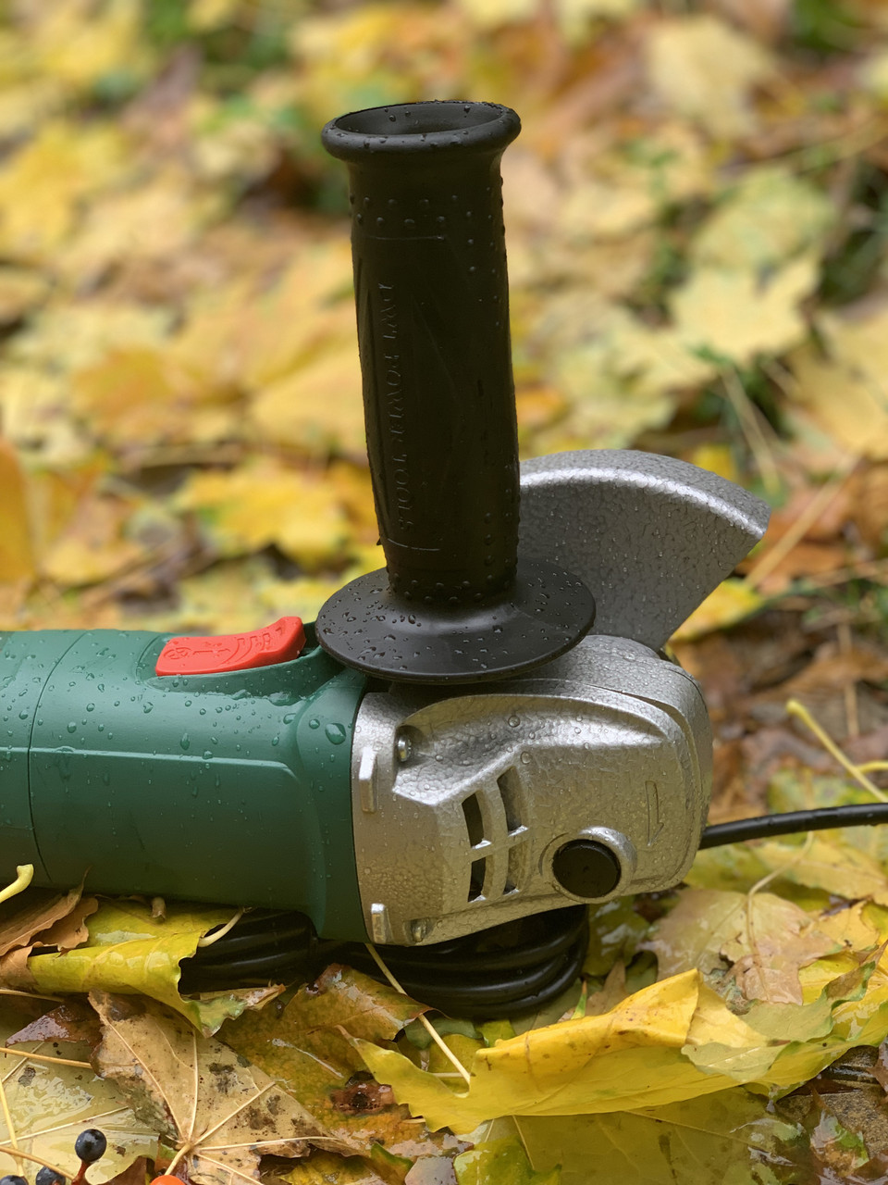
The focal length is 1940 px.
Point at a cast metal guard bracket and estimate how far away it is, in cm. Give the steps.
Position in the image: (637, 532)
Endpoints: (521, 502), (739, 561)
Size in pixels = √((739 − 521)² + (561 − 502)²) = 226 px
True size ≈ 5.5 cm
Depth = focal length × true size ÷ size in pixels = 1940 × 5.5 ÷ 226 = 47.2 cm
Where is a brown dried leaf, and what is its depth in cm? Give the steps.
Position in the image: (741, 941)
Endpoints: (656, 927), (833, 951)
Size in pixels = √((833 − 656)² + (951 − 927)²) = 179 px
True size ≈ 4.4 cm
Depth = focal length × true size ÷ size in pixels = 1940 × 4.4 ÷ 179 = 47.7 cm
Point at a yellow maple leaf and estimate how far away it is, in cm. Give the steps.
Position in the image: (269, 512)
Endpoints: (178, 492), (350, 531)
Size in pixels = √((350 − 178)² + (531 − 492)²) = 176 px
True size ≈ 6.2 cm
Depth = focal length × true size ÷ size in pixels = 1940 × 6.2 ÷ 176 = 68.3 cm
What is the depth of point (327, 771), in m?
0.442
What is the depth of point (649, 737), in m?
0.438
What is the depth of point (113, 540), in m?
0.698
